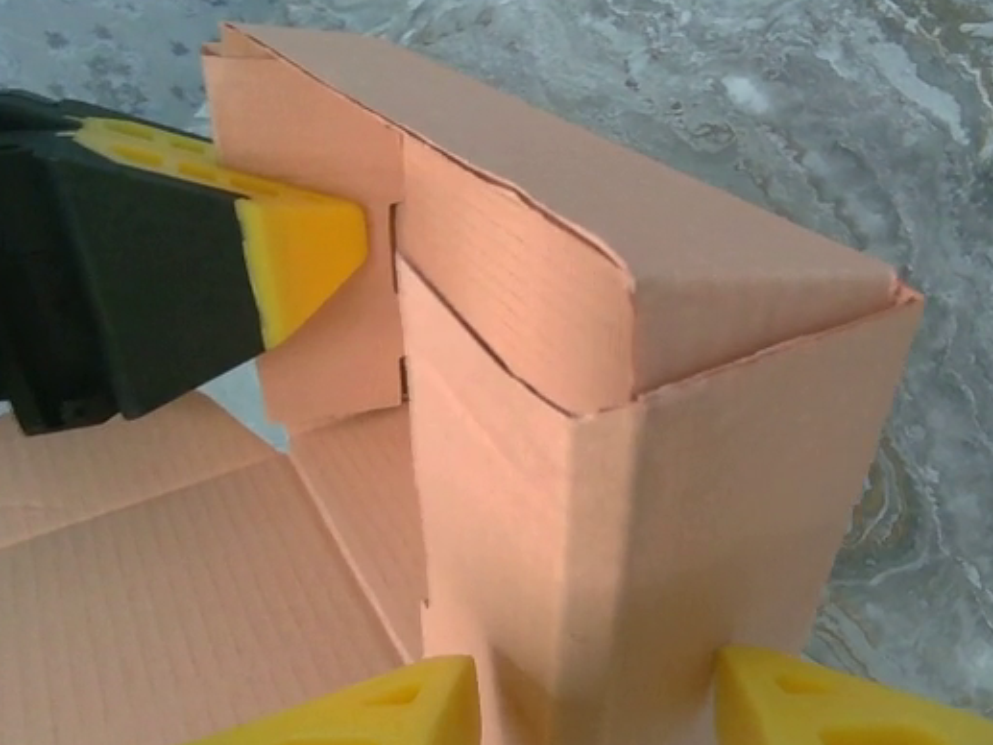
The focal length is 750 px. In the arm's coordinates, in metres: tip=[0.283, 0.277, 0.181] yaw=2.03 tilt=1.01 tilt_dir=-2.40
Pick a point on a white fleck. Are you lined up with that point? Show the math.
White fleck: at (746, 95)
Where the gripper would land, going straight down: (596, 686)
Error right in the image ≈ 0.012 m
Error up in the image ≈ 0.275 m
Image right, in the arm's axes = (cos(yaw), sin(yaw)) = (cos(2.03), sin(2.03)) = (-0.443, 0.896)
Image up, in the arm's axes = (-sin(yaw), cos(yaw)) = (-0.896, -0.443)
Move = error right × image right + error up × image up = 0.012 × (-0.443, 0.896) + 0.275 × (-0.896, -0.443) = (-0.252, -0.111) m
Goal = tip + move = (0.283, 0.277) + (-0.252, -0.111) = (0.031, 0.166) m
Distance to move = √((-0.252)² + (-0.111)²) = 0.275 m
Lined up (within 0.02 m)? 0.275 ≥ 0.02, so no
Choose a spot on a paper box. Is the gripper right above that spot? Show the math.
Paper box: at (648, 373)
Where the gripper would land, going straight down: (596, 686)
Error right in the image ≈ 0.021 m
Error up in the image ≈ 0.021 m
Image right, in the arm's axes = (cos(yaw), sin(yaw)) = (cos(2.03), sin(2.03)) = (-0.443, 0.896)
Image up, in the arm's axes = (-sin(yaw), cos(yaw)) = (-0.896, -0.443)
Move = error right × image right + error up × image up = 0.021 × (-0.443, 0.896) + 0.021 × (-0.896, -0.443) = (-0.028, 0.010) m
Goal = tip + move = (0.283, 0.277) + (-0.028, 0.010) = (0.255, 0.287) m
Distance to move = √((-0.028)² + 0.010²) = 0.030 m
Lined up (within 0.02 m)? 0.030 ≥ 0.02, so no
